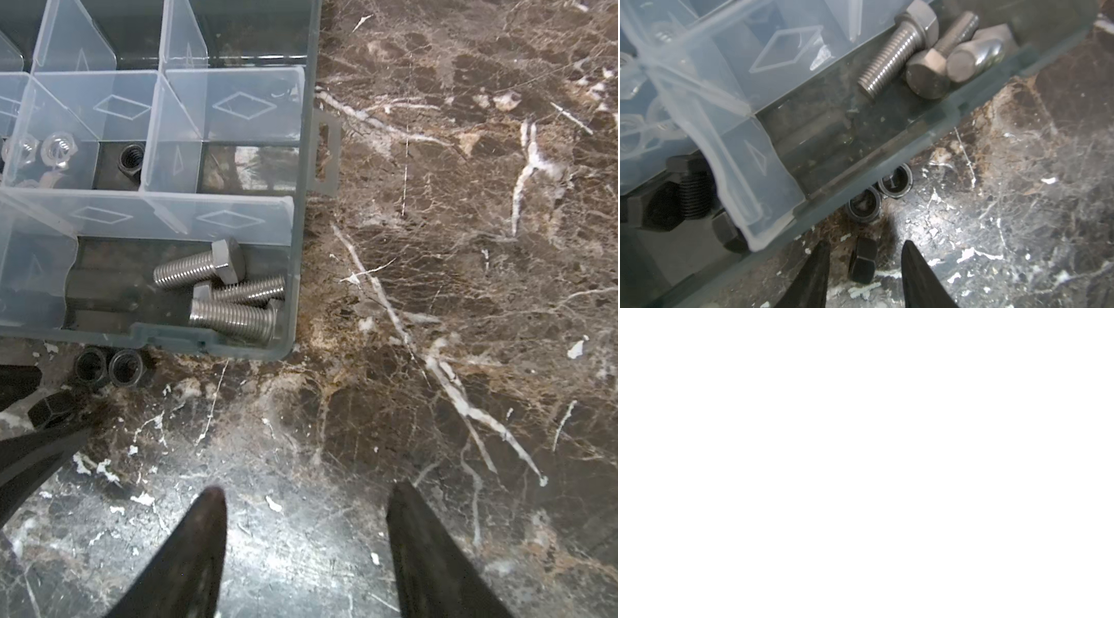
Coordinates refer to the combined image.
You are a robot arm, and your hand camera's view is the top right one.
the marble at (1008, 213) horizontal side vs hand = Right.
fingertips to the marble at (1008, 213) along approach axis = 2 cm.
